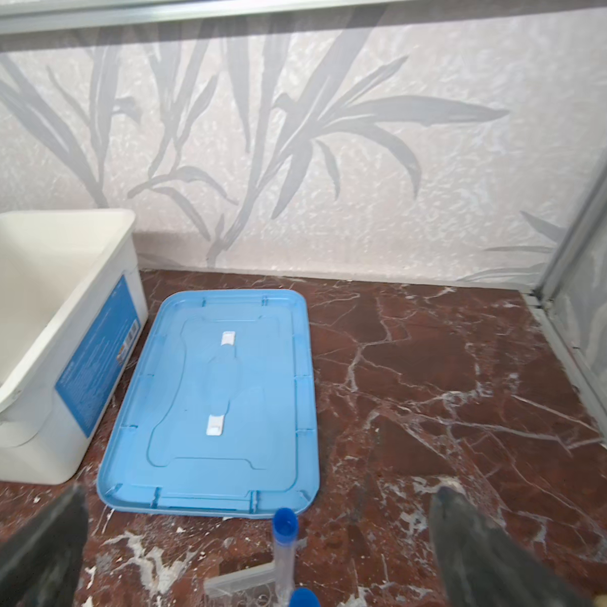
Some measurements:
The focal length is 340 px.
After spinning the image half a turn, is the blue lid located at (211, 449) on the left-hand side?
No
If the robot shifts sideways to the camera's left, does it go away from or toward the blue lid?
Toward
